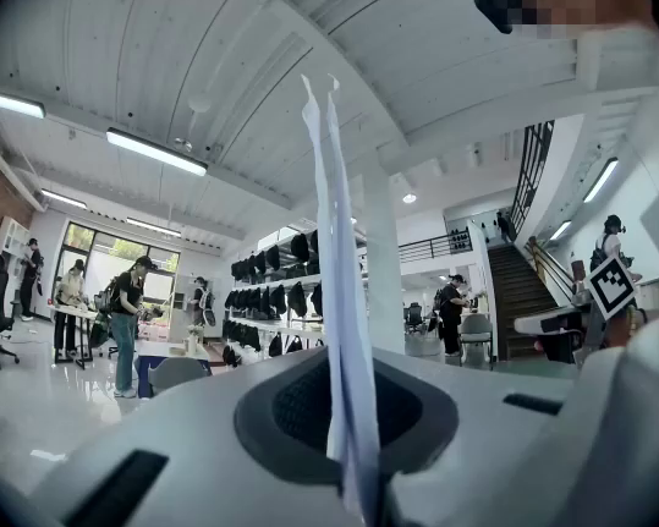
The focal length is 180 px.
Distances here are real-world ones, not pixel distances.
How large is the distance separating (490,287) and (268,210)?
395.9 centimetres

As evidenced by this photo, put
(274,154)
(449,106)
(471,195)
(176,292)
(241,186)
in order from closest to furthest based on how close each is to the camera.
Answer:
(449,106)
(274,154)
(241,186)
(176,292)
(471,195)

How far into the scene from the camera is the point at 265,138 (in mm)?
1693

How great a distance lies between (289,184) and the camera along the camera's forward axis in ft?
8.097

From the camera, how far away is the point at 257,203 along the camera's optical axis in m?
2.933

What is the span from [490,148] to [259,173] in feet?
22.534

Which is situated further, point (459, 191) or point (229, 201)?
point (459, 191)

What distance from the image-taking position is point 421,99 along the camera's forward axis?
1172 millimetres

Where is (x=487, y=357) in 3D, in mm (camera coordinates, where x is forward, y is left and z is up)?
(2126, -2391, -1472)

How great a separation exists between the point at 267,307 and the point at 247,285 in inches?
31.04

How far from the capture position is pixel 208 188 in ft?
8.122

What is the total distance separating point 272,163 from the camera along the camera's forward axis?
2064 millimetres

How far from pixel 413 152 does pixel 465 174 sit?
5.702 metres

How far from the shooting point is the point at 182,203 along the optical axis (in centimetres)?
278.7

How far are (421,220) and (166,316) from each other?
353.96 inches

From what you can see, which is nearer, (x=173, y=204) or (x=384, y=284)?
(x=384, y=284)

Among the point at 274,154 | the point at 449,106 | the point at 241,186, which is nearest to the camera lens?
the point at 449,106

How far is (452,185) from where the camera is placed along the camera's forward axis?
553.7 cm

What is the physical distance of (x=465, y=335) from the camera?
2.040m

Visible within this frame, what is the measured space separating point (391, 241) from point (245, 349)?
1991 mm

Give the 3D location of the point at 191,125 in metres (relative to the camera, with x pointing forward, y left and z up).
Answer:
(1.186, 1.251, 1.222)

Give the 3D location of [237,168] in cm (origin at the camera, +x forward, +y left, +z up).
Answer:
(210.0, 120.2, 123.3)

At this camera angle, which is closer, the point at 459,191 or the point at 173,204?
the point at 173,204
